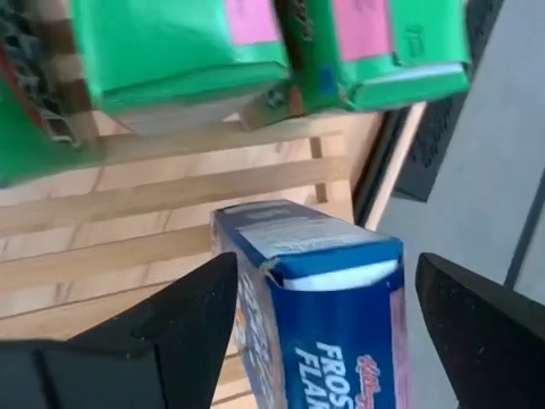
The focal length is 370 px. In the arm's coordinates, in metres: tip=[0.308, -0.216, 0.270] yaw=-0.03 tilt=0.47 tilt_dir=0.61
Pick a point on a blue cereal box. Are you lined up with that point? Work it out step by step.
Blue cereal box: at (319, 300)
Spot straight below the gripper: (328, 268)
Offset right in the picture ≈ -0.012 m
Offset up in the picture ≈ -0.002 m
Picture right, in the arm's axes = (cos(yaw), sin(yaw)) = (cos(-0.03), sin(-0.03)) = (1.000, -0.030)
Picture up, in the arm's axes = (-sin(yaw), cos(yaw)) = (0.030, 1.000)
Move = offset right × picture right + offset up × picture up = -0.012 × (1.000, -0.030) + (-0.002) × (0.030, 1.000) = (-0.012, -0.002) m
Goal = tip + move = (0.308, -0.216) + (-0.012, -0.002) = (0.296, -0.218) m
Length of the move = √((-0.012)² + (-0.002)²) = 0.012 m
Lined up (within 0.02 m)? 0.012 < 0.02, so yes
